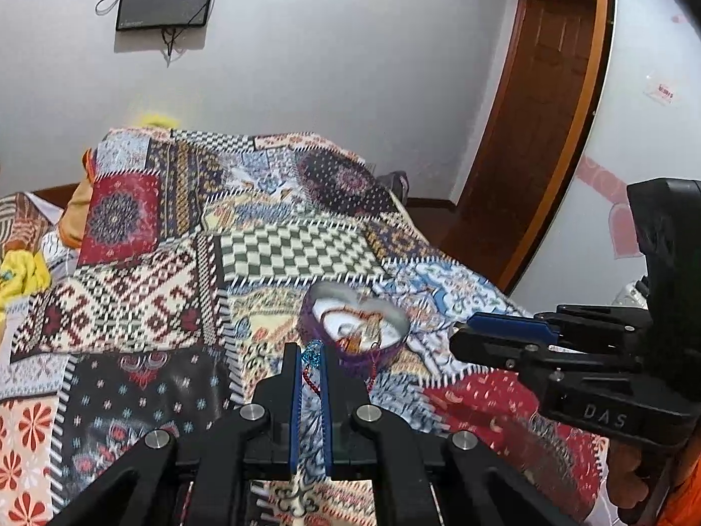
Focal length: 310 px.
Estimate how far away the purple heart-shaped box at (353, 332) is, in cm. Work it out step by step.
Actual span ≈ 9.0 cm
Edges: (300, 312), (399, 349)
Span in the image = sqrt((399 - 300)^2 + (349 - 312)^2) = 106 px
Depth = focal length * actual span / span in the image = 310 * 9.0 / 106 = 26.3 cm
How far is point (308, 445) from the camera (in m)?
0.183
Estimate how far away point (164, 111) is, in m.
1.165
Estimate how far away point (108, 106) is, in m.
1.015
